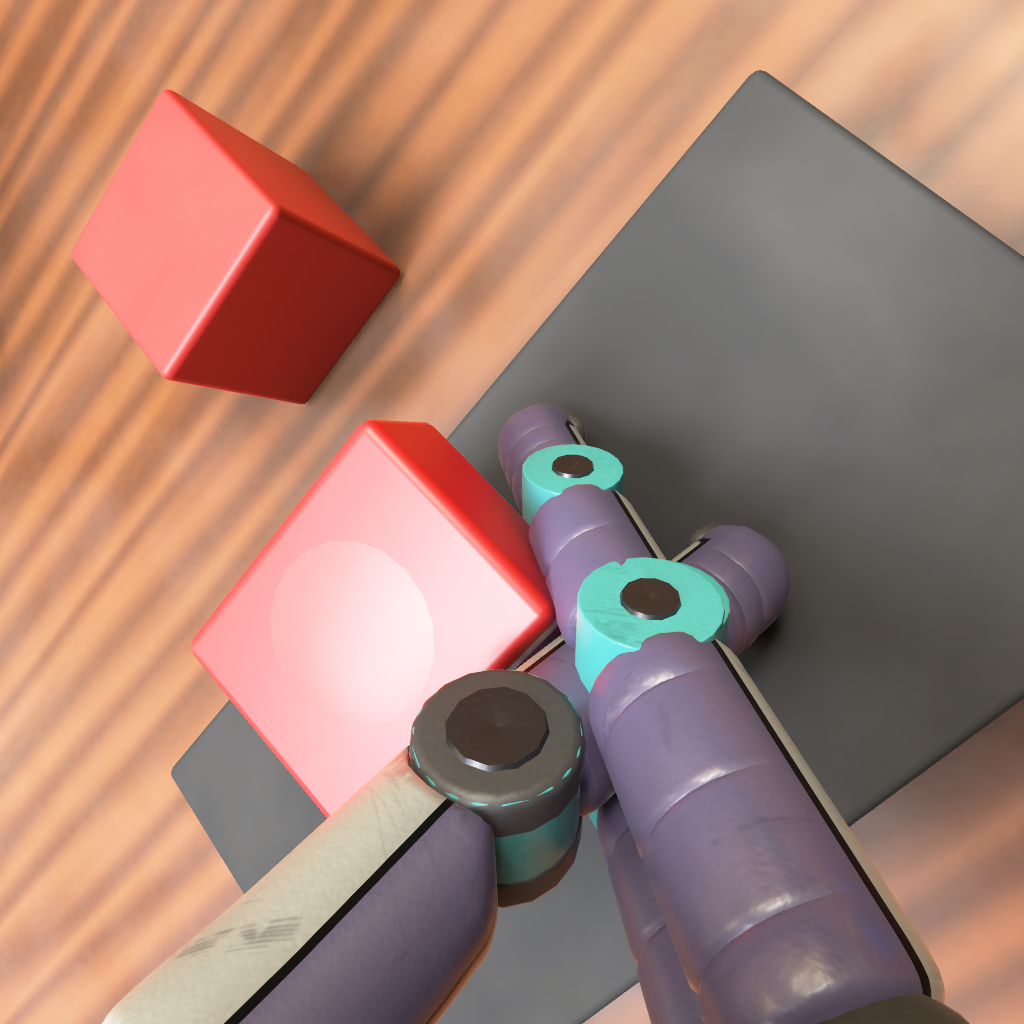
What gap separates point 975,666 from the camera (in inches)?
3.93

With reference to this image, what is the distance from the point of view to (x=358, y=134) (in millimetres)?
186

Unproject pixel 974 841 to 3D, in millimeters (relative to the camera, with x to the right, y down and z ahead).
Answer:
(81, 58, 130)

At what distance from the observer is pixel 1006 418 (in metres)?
0.10

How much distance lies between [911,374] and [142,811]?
230 millimetres

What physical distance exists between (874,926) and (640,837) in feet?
0.06

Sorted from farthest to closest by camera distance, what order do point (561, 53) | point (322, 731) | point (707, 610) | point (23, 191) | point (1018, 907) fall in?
point (23, 191) > point (561, 53) > point (1018, 907) > point (322, 731) > point (707, 610)

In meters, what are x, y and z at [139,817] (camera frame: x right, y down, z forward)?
(-0.111, 0.091, 0.221)

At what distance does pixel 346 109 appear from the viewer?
0.614 feet

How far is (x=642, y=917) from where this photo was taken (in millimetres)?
71

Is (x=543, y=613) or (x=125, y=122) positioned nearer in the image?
(x=543, y=613)

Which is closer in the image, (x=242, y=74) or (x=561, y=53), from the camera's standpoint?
(x=561, y=53)

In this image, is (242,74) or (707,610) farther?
(242,74)

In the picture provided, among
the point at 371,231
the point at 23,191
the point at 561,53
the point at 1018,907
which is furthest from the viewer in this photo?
the point at 23,191

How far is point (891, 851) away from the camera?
13.6 cm

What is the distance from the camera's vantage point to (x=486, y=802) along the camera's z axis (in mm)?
66

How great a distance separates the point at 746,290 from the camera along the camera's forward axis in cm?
11.2

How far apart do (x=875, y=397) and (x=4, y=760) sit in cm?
28.3

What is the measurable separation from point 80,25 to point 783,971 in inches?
11.77

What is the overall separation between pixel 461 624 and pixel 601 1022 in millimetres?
123

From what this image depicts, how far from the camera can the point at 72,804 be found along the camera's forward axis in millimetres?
234

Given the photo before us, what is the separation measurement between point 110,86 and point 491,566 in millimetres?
228

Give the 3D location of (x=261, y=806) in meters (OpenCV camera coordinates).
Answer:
(-0.052, 0.061, 0.154)
